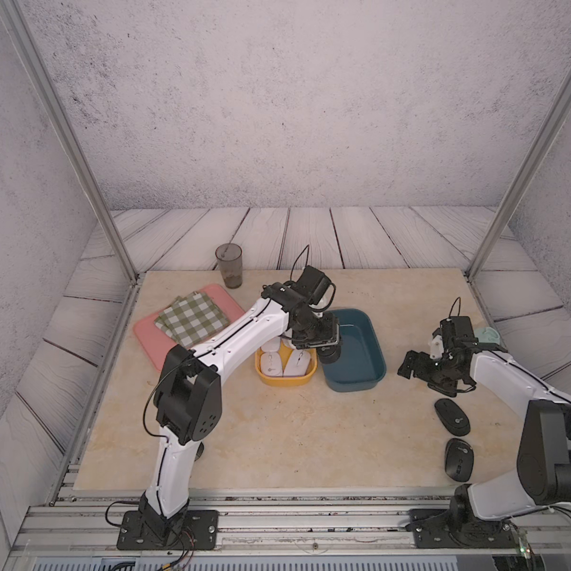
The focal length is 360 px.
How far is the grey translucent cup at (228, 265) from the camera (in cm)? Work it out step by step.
Opposite edges: (228, 242), (228, 288)
True span ~ 15.0 cm
Apparent span = 288 - 242 = 46 px
Distance = focal length * true span / apparent span = 360 * 15.0 / 46 = 117.4 cm
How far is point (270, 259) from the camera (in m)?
1.231
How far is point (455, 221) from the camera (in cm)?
111.9
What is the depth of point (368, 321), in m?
1.028
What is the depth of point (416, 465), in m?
0.837
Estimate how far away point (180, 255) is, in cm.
122.2
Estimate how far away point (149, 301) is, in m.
1.180
